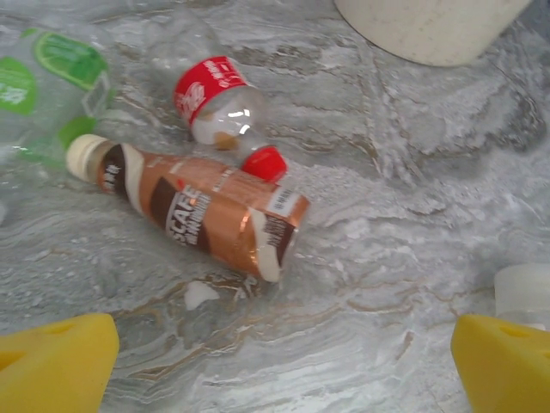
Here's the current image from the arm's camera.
the brown bottle @ (207, 219) offset from gripper (L/R)	4.4cm to the left
fingers to the brown bottle @ (207, 219) forward along the tool axis	10.4cm
the red-label bottle @ (222, 105) left or right of hand	left
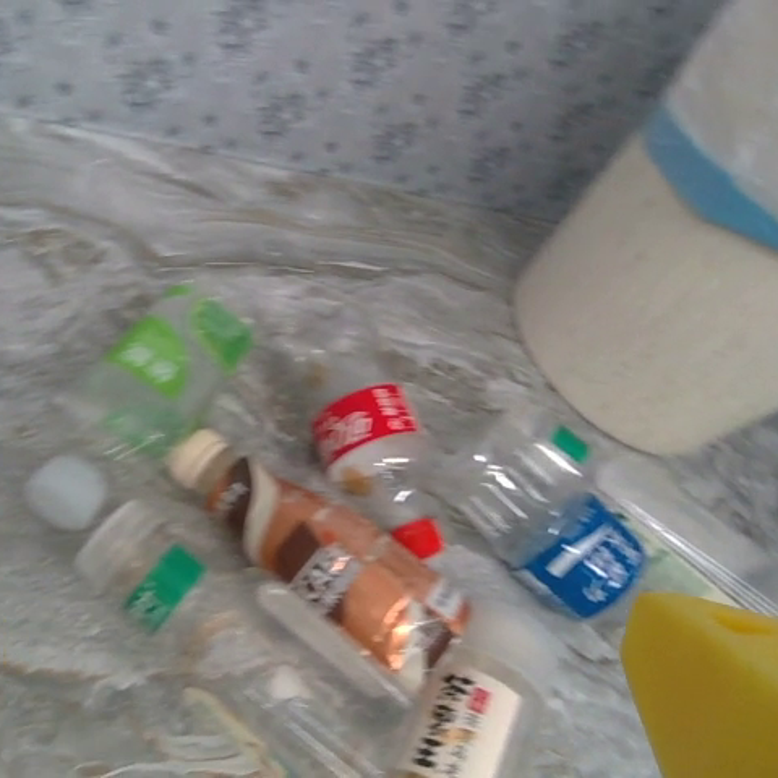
the bin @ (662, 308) offset from gripper (L/R)	24.8cm to the right
fingers to the bin forward along the tool axis	35.3cm
the green label left or right of hand	left
